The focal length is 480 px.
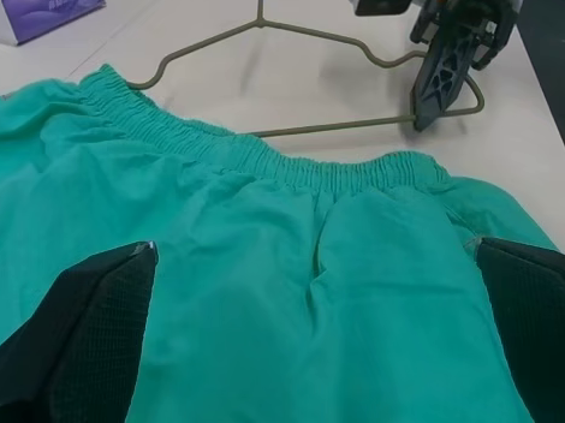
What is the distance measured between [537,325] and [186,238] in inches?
6.22

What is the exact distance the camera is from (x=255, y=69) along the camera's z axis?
0.383 meters

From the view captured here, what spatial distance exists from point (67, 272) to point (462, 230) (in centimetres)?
19.4

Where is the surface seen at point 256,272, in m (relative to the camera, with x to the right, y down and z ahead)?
(-0.011, 0.025, 0.198)

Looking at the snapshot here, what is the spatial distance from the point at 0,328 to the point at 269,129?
19.3 cm

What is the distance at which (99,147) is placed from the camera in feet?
0.855

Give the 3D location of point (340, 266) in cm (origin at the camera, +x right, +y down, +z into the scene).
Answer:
(2.5, 2.4, 20.6)

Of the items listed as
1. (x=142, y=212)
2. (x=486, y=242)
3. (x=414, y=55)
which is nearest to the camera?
(x=486, y=242)

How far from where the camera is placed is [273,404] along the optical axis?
6.24 inches

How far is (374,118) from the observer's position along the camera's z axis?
1.069ft

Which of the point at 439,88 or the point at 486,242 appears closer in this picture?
the point at 486,242

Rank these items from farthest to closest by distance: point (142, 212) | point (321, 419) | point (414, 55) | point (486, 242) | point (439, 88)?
point (414, 55)
point (439, 88)
point (142, 212)
point (321, 419)
point (486, 242)

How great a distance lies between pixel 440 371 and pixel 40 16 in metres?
0.462

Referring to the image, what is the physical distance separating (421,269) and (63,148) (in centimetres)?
20.4

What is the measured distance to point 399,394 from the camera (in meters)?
0.162

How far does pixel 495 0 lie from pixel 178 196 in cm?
22.6

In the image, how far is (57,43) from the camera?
43.7 cm

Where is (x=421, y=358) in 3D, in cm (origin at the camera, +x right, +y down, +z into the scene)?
(5.0, 5.4, 17.3)

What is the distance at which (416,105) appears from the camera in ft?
0.995

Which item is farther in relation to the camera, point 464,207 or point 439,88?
point 439,88

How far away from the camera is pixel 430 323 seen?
18.3 cm

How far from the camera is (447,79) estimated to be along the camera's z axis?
0.304 meters

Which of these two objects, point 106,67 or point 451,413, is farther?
point 106,67
